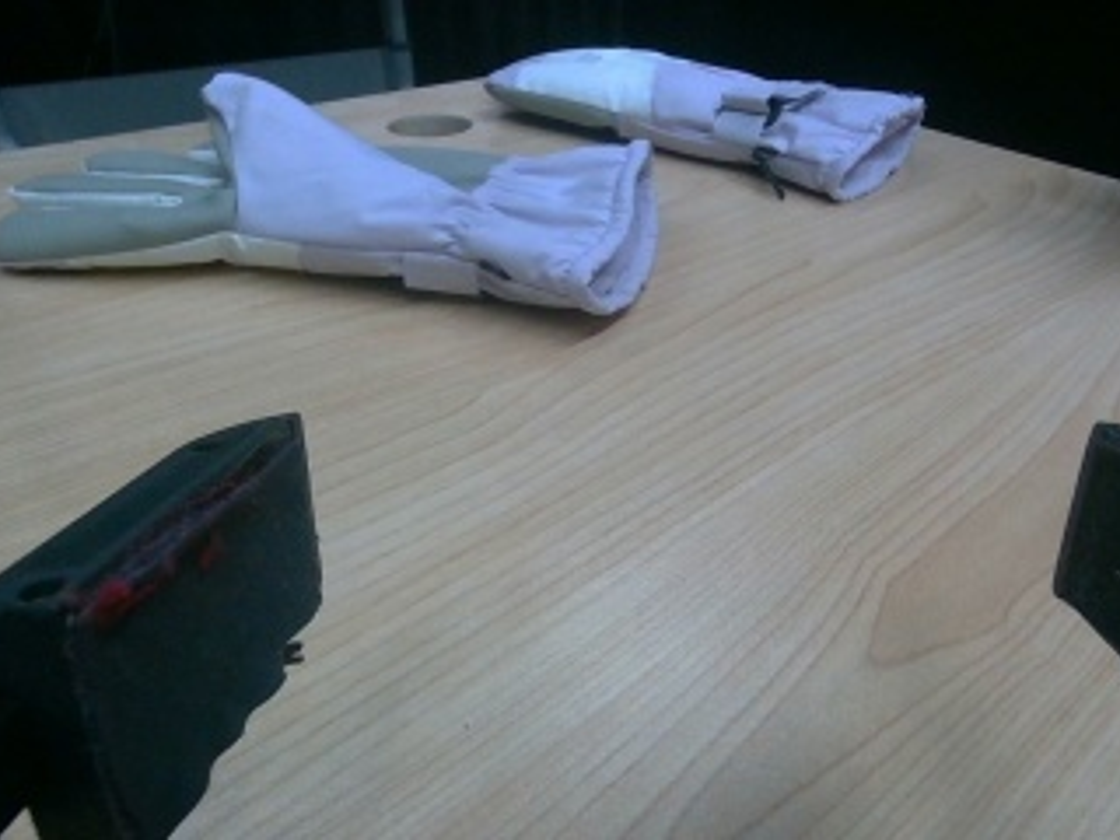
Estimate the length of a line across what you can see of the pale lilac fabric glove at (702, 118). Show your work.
Physical size ≈ 24.2 cm
Endpoints: (487, 82), (905, 153)
Size in the image = √((905 - 487)² + (153 - 82)²) = 424 px
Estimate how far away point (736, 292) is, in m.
0.289
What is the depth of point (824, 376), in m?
0.243
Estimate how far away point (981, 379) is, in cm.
24.3
